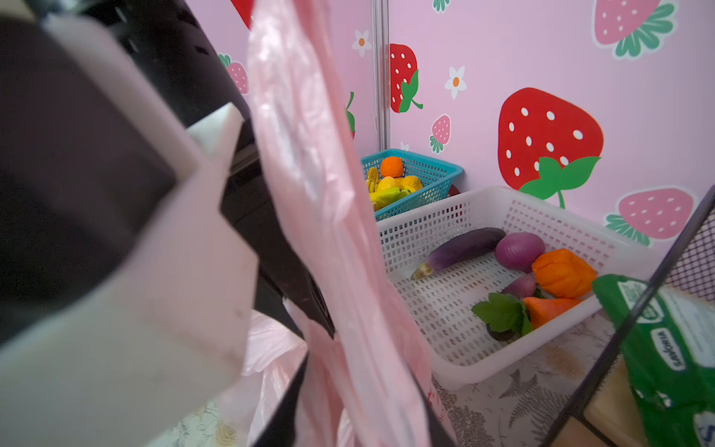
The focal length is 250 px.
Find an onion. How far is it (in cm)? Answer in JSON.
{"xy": [520, 251], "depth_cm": 41.4}
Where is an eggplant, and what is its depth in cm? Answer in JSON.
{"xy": [464, 246], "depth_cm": 46.7}
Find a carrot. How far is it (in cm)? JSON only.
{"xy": [549, 309], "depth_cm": 31.8}
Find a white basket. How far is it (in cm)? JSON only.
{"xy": [483, 194], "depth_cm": 50.7}
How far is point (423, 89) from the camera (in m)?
0.657
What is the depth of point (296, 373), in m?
0.077
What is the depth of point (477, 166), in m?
0.566
